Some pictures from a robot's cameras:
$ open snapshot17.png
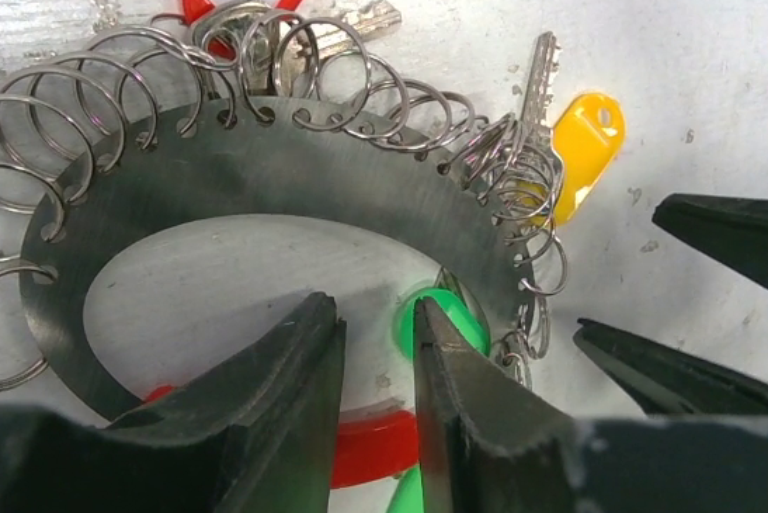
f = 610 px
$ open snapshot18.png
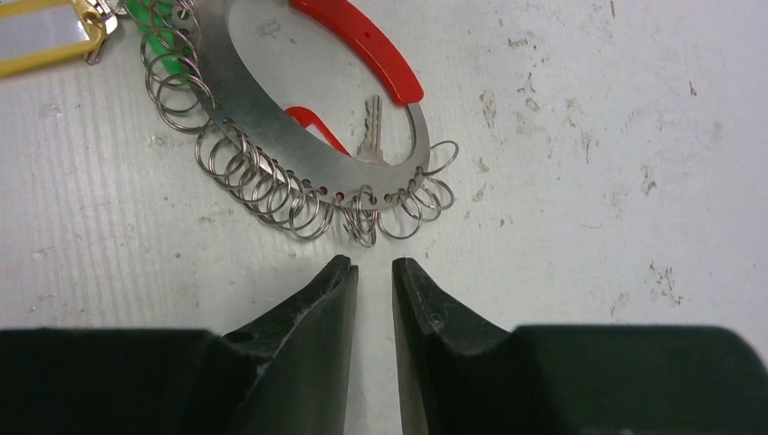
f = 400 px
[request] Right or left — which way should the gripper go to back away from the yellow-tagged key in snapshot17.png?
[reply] Left
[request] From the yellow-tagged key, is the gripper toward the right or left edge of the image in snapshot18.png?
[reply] Right
